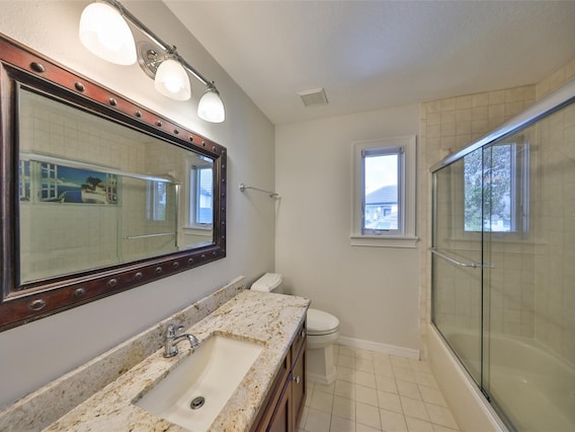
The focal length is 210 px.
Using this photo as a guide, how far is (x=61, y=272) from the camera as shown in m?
0.64

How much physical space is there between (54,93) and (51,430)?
939mm

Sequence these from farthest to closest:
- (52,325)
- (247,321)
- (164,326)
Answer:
(247,321) → (164,326) → (52,325)

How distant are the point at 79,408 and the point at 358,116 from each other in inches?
98.9

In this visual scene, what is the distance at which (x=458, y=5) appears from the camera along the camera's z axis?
3.47ft

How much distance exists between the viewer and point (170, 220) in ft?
3.46

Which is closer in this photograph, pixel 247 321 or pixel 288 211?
pixel 247 321

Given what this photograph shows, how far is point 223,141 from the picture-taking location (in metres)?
1.44

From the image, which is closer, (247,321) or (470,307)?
(247,321)

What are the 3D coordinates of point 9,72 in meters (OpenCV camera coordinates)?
(-0.71, -0.36, 0.53)

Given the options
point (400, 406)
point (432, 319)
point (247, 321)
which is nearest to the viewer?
point (247, 321)

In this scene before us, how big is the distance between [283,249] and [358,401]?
136 cm

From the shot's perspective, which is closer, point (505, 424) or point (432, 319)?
point (505, 424)

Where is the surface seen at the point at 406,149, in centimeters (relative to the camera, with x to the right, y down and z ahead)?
(110, -62, 200)

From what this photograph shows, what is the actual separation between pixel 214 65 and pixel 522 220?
2.47 meters

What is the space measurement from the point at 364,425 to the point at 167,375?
1.30m

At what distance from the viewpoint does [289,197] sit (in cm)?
231

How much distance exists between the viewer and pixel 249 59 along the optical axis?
1.39 m

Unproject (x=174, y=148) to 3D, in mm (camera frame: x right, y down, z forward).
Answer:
(-567, -338, 1060)

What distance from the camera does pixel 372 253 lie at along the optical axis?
2.08 meters

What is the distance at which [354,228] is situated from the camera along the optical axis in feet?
7.00

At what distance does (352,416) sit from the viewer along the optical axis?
55.8 inches

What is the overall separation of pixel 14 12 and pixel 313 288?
236cm
